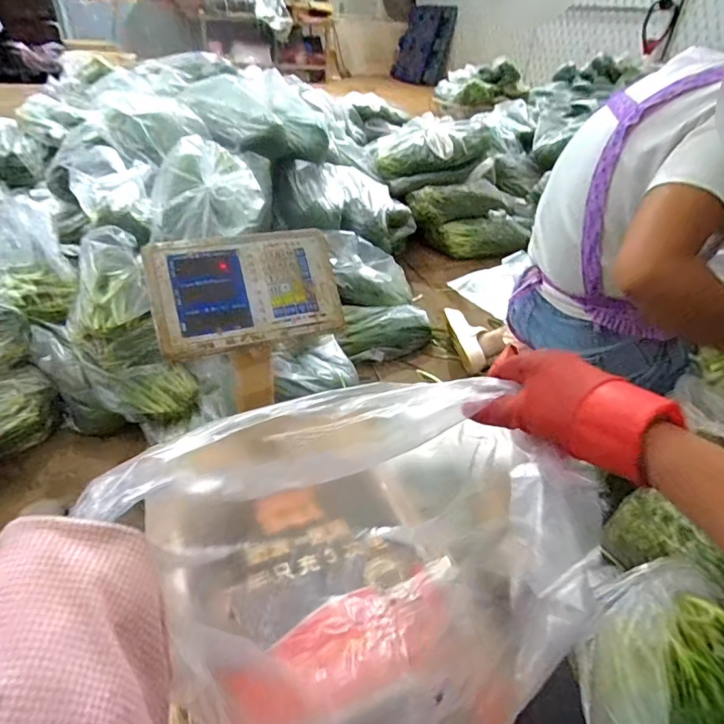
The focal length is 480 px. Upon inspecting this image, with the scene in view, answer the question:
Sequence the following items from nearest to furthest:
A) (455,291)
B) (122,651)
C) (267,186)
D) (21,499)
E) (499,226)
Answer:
(122,651) < (21,499) < (267,186) < (455,291) < (499,226)

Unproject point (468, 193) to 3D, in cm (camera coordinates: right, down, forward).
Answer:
(40.8, -64.5, 184.4)

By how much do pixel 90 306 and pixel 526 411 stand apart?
0.92 meters

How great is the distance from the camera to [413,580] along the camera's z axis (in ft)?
1.82

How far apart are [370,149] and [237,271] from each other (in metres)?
1.49

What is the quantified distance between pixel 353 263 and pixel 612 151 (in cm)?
77.3

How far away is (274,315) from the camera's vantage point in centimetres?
63.0

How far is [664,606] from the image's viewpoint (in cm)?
52.7

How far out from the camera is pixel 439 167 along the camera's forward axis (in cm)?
182.5

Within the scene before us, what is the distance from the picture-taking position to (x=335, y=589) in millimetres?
538

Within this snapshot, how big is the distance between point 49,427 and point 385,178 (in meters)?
1.46

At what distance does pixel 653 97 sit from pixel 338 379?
0.75 metres

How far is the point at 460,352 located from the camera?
1319mm

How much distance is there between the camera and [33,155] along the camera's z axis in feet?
5.08

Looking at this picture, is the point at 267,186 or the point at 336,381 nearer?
the point at 336,381

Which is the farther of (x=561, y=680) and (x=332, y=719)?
(x=561, y=680)

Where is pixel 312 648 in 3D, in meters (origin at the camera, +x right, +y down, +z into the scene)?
(-0.049, 0.282, 0.476)

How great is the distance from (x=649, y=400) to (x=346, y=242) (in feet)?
3.88

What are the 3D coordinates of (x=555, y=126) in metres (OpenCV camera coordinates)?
(0.961, -1.172, 2.396)

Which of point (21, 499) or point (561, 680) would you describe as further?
point (21, 499)

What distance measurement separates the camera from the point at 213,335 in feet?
1.97

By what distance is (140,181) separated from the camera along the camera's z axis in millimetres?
1188

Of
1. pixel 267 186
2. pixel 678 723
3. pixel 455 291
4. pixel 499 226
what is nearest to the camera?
pixel 678 723
